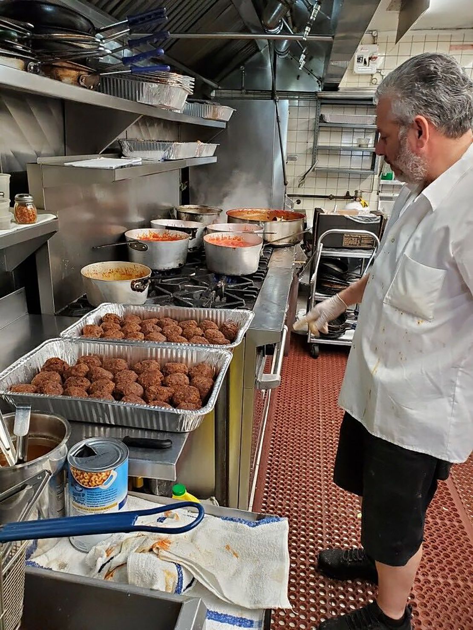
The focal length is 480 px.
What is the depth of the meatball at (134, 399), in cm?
122.3
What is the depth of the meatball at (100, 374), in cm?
133.6
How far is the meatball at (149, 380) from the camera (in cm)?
133.9
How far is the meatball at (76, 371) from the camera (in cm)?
133.4
